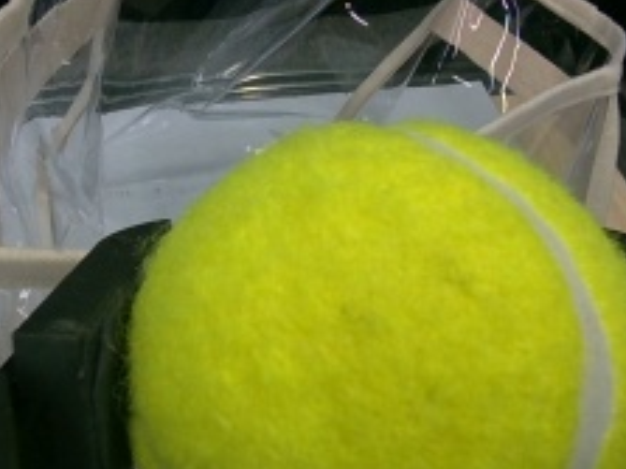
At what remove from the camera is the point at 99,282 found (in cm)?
8.0

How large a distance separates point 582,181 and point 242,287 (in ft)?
0.718

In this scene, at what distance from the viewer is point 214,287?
0.221ft

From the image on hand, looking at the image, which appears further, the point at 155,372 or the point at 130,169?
the point at 130,169

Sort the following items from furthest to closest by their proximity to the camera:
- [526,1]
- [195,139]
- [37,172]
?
1. [195,139]
2. [37,172]
3. [526,1]

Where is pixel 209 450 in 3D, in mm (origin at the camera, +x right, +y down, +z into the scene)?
(-11, 23, 64)

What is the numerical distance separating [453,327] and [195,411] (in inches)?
1.13

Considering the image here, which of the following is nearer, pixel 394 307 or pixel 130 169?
pixel 394 307

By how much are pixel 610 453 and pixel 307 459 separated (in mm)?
32

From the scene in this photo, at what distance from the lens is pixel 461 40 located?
0.350 metres

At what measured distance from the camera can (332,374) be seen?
61 mm

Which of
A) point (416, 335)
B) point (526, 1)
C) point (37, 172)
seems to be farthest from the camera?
point (37, 172)

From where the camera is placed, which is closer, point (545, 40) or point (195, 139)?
point (545, 40)

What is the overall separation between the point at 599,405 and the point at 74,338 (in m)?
0.057

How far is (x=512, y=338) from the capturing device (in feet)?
0.200

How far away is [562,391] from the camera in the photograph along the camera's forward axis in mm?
61

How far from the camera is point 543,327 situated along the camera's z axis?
62 millimetres

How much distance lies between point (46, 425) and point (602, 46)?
1.034 feet

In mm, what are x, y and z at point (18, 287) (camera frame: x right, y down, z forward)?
(-57, 10, 117)

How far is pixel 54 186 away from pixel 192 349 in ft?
1.132

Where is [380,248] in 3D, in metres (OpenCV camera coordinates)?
(0.007, 0.001, 0.064)

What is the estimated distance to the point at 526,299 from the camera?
0.063 m

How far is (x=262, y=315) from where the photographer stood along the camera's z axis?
0.064m
